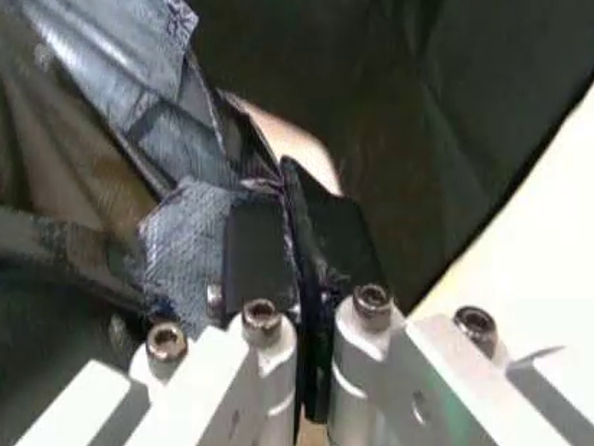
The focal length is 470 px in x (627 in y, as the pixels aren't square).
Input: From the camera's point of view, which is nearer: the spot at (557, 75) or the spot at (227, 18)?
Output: spot at (557, 75)
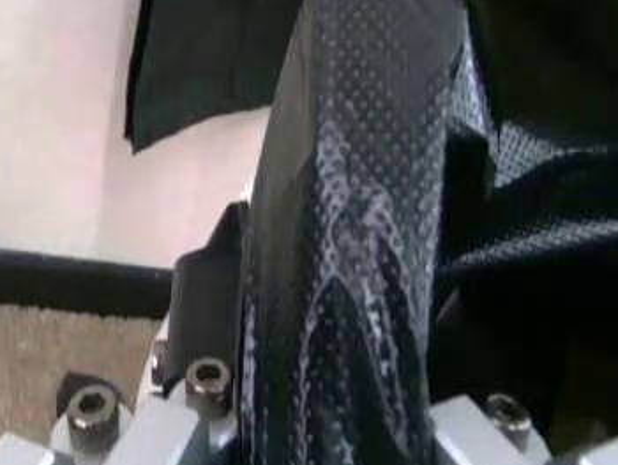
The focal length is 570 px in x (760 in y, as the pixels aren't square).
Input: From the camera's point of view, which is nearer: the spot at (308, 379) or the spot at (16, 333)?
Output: spot at (308, 379)
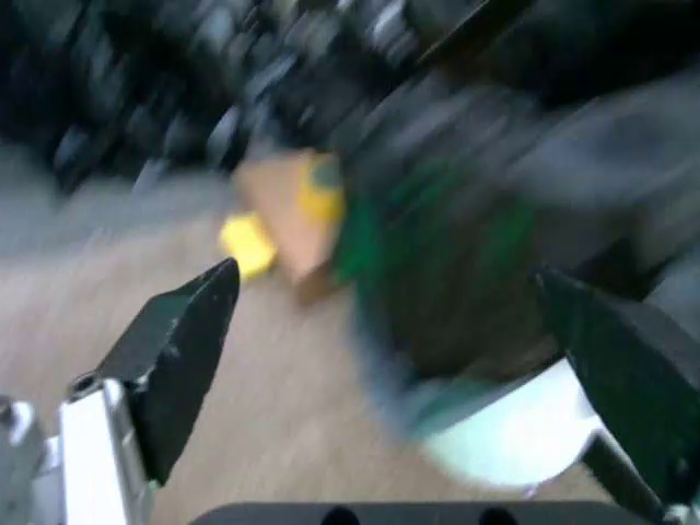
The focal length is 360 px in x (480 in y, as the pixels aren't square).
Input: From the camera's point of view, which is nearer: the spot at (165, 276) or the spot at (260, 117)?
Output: spot at (165, 276)
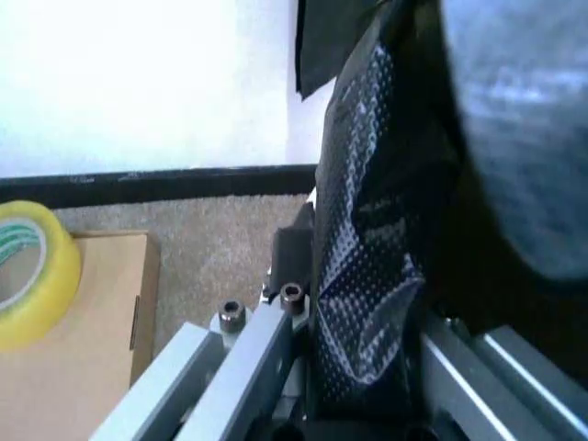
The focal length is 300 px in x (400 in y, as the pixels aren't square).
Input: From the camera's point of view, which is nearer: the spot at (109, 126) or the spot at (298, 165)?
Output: spot at (109, 126)
